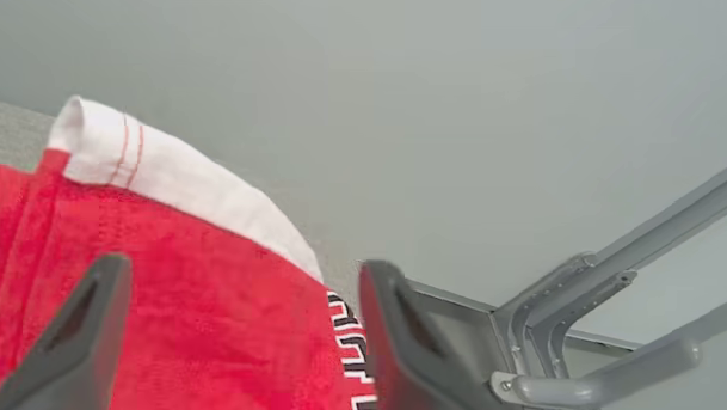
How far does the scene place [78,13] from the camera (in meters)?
0.50

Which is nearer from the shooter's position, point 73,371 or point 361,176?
point 73,371

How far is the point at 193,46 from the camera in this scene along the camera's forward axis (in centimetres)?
55.1

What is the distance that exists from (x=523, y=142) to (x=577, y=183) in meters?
0.13

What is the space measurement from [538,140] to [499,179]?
71 mm

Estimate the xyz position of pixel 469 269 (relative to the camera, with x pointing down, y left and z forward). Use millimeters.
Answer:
(101, -161, 952)

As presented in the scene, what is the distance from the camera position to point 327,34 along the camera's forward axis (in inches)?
22.91

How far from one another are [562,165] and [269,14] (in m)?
0.44

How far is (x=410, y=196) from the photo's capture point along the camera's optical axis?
79.1cm

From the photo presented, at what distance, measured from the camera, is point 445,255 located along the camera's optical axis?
2.979 feet

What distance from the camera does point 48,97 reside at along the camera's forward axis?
21.59 inches

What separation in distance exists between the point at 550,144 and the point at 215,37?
0.43 meters

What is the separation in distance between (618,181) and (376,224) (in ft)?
1.06

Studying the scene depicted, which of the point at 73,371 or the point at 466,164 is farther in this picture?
the point at 466,164

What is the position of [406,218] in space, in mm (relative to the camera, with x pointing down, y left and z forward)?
(18, -55, 820)

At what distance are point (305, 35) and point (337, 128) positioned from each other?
0.422 ft

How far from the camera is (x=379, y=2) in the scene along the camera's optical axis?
571 millimetres

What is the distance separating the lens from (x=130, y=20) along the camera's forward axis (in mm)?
516

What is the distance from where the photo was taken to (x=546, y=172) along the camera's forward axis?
0.81 meters

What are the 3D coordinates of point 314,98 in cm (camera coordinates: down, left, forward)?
(-11.4, 5.3, 63.6)
